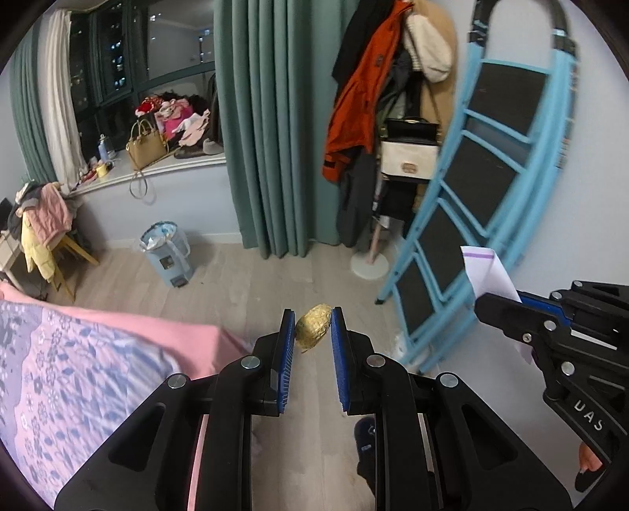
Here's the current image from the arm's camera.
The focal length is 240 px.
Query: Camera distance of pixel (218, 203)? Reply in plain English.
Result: 131 cm or so.
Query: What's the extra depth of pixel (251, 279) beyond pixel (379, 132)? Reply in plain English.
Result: It's 55 cm farther away.
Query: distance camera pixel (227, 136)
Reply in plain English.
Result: The depth is 93 cm.
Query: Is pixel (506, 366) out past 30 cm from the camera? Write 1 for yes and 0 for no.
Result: 1
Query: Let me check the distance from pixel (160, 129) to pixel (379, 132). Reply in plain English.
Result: approx 164 cm
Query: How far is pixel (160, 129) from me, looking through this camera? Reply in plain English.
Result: 141 cm, roughly.
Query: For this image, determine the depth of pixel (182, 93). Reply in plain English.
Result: I'd say 139 cm.
